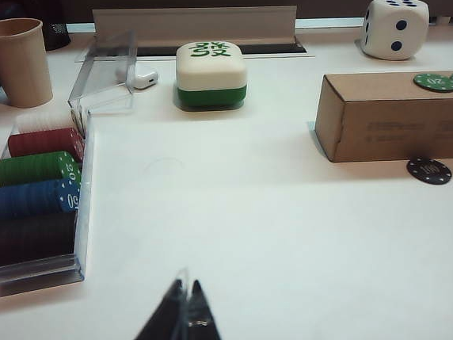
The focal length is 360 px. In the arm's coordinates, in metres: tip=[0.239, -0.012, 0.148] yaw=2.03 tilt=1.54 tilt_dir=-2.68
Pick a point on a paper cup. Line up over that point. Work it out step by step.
Paper cup: at (12, 42)
Where the gripper would land: below the image
Offset right in the image ~ -0.226 m
Offset up in the image ~ 0.343 m
Image right, in the arm's axes = (cos(yaw), sin(yaw)) = (cos(2.03), sin(2.03)) = (-0.443, 0.896)
Image up, in the arm's axes = (-sin(yaw), cos(yaw)) = (-0.896, -0.443)
Move = offset right * image right + offset up * image up = -0.226 * (-0.443, 0.896) + 0.343 * (-0.896, -0.443) = (-0.207, -0.354) m
New position = tip + move = (0.239, -0.012) + (-0.207, -0.354) = (0.032, -0.366) m
Length of the move = sqrt((-0.207)**2 + (-0.354)**2) = 0.410 m
Lined up to begin with (within 0.02 m)? 0.410 >= 0.02, so no
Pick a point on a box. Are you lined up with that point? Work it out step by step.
Box: at (374, 116)
Where the gripper would land: below the image
Offset right in the image ~ 0.146 m
Offset up in the image ~ 0.239 m
Image right, in the arm's axes = (cos(yaw), sin(yaw)) = (cos(2.03), sin(2.03)) = (-0.443, 0.896)
Image up, in the arm's axes = (-sin(yaw), cos(yaw)) = (-0.896, -0.443)
Move = offset right * image right + offset up * image up = 0.146 * (-0.443, 0.896) + 0.239 * (-0.896, -0.443) = (-0.279, 0.025) m
New position = tip + move = (0.239, -0.012) + (-0.279, 0.025) = (-0.040, 0.013) m
Length of the move = sqrt((-0.279)**2 + 0.025**2) = 0.280 m
Lined up (within 0.02 m)? 0.280 >= 0.02, so no
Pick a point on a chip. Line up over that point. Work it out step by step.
Chip: at (431, 171)
Where the gripper would land: below the image
Offset right in the image ~ 0.202 m
Offset up in the image ~ 0.224 m
Image right, in the arm's axes = (cos(yaw), sin(yaw)) = (cos(2.03), sin(2.03)) = (-0.443, 0.896)
Image up, in the arm's axes = (-sin(yaw), cos(yaw)) = (-0.896, -0.443)
Move = offset right * image right + offset up * image up = 0.202 * (-0.443, 0.896) + 0.224 * (-0.896, -0.443) = (-0.290, 0.082) m
New position = tip + move = (0.239, -0.012) + (-0.290, 0.082) = (-0.051, 0.070) m
Length of the move = sqrt((-0.290)**2 + 0.082**2) = 0.301 m
Lined up to begin with (within 0.02 m)? 0.301 >= 0.02, so no
